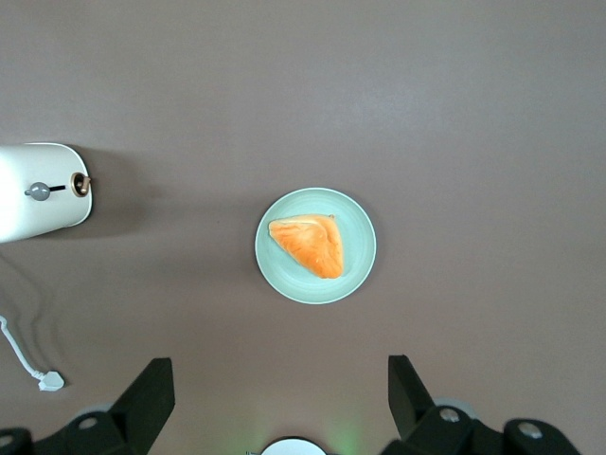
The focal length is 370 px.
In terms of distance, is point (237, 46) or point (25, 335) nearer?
point (237, 46)

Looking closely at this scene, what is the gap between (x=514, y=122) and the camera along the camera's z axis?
0.58 metres

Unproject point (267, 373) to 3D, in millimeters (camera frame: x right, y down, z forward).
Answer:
(-75, 271, 682)

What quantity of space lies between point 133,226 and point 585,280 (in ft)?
2.60

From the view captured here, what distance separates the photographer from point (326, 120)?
0.58 metres

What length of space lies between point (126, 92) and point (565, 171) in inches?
28.43

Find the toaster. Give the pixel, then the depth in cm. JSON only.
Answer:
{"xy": [25, 213], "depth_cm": 46.9}

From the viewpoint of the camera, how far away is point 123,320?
0.67 metres

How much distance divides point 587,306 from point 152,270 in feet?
2.54

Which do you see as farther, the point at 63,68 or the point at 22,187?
the point at 63,68

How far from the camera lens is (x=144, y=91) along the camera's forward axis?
1.891 feet

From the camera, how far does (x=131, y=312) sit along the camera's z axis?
2.168 ft

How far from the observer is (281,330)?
26.08 inches

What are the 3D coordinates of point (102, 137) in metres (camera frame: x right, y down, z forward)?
(-0.335, -0.148, 0.593)

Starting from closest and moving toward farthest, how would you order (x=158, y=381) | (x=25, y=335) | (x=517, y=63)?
(x=158, y=381), (x=517, y=63), (x=25, y=335)

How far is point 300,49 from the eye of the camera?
55.9cm

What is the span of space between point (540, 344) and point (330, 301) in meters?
0.40

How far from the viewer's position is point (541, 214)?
60.8 centimetres
